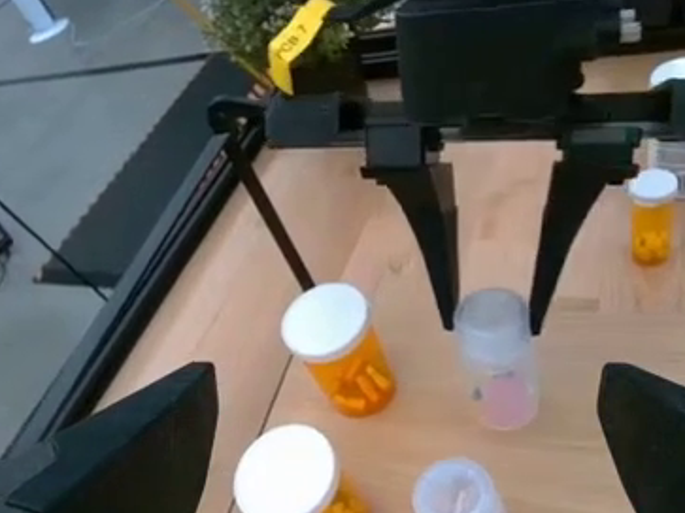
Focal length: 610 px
Measured from the fingertips, the white bottle @ x=674, y=155 is 36.1 cm away.
